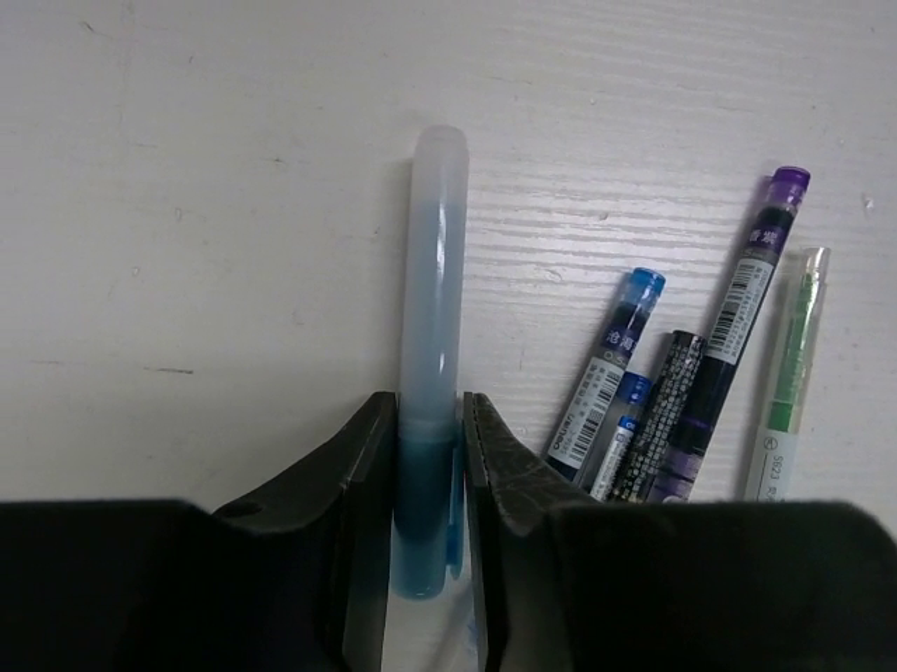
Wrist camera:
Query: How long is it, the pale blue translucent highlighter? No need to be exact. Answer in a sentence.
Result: The estimated length of the pale blue translucent highlighter is 13 cm.
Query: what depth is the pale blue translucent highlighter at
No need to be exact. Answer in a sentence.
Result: The distance from the camera to the pale blue translucent highlighter is 14 cm.
